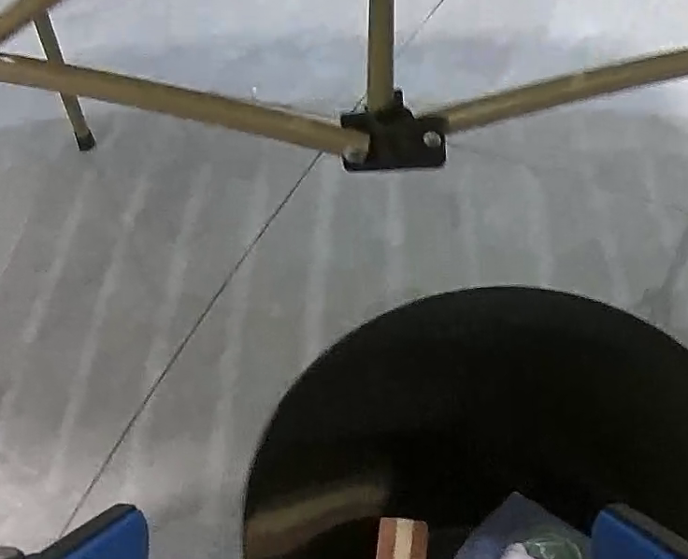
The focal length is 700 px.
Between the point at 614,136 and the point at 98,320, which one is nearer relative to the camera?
the point at 98,320

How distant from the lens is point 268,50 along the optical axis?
992 mm

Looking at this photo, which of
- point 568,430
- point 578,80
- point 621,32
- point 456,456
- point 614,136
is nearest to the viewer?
point 578,80

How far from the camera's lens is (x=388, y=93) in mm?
342

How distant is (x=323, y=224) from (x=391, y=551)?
0.390m

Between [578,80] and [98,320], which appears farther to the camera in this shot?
[98,320]

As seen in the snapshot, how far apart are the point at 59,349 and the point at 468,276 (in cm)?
41.5

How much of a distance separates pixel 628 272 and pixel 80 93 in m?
0.558

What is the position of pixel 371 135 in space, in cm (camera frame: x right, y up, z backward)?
(1.3, 6.8, -32.5)

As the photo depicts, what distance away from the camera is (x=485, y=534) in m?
0.422

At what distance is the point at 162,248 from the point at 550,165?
0.446m

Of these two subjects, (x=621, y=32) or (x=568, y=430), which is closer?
(x=568, y=430)

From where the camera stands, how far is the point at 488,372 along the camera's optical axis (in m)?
0.352

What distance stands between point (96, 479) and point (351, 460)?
0.308 meters

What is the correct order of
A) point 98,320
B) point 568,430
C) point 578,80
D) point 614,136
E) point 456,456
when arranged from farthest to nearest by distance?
point 614,136, point 98,320, point 456,456, point 568,430, point 578,80

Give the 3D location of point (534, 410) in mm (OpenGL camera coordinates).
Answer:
(105, -72, -371)

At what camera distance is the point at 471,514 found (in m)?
0.477

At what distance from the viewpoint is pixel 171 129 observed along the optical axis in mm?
880

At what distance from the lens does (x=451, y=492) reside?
1.490 feet

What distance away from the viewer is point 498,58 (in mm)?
943

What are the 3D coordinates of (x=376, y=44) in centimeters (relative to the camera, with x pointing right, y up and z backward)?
(1.6, 12.5, -35.5)

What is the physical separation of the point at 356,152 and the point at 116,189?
0.560m

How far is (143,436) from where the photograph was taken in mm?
590
